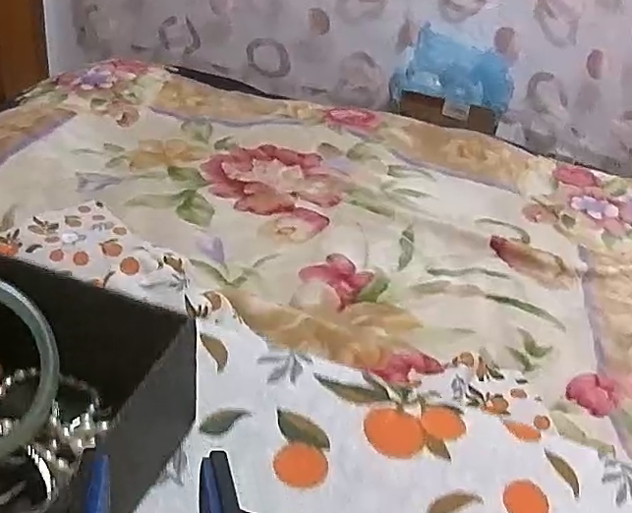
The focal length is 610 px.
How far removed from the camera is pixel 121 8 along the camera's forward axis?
201.4 centimetres

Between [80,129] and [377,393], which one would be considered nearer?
[377,393]

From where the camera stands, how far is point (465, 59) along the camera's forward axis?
182.1cm

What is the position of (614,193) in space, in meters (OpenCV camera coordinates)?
(0.651, -0.147, 1.188)

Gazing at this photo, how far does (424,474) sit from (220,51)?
200.7cm

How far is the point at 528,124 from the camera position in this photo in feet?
6.15

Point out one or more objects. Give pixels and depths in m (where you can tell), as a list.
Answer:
- pale green jade bangle (48,368)
- orange-print cloth (453,492): 0.219 m
- black open box (157,388): 0.180 m

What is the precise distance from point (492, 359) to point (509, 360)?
25 millimetres

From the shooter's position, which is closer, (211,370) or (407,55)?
(211,370)

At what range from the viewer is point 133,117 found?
3.959 ft

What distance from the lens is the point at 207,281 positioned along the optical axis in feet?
2.50

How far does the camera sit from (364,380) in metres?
0.26

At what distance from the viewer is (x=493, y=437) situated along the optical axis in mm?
243

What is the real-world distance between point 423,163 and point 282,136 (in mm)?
285

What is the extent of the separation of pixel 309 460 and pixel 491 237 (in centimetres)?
82.3

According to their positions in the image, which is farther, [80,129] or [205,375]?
[80,129]

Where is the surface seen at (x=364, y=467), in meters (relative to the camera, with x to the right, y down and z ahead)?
(0.021, 0.080, 0.224)

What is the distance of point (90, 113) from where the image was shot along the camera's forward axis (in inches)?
45.82
